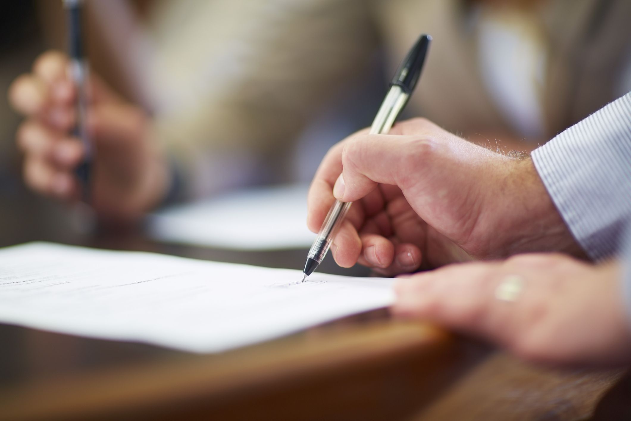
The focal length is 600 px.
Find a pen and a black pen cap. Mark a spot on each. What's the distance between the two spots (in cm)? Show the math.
Pen: at (378, 127), depth ≈ 30.8 cm
Black pen cap: at (412, 65), depth ≈ 31.8 cm
Difference in the image plane ≈ 3.9 cm
Depth difference = 31.8 − 30.8 = 1.0 cm
Total distance = √(difference in the image plane² + depth difference²) = √(3.9² + 1.0²) = 4.0 cm
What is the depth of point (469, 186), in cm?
26.7
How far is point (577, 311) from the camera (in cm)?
18.5
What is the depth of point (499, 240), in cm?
27.7
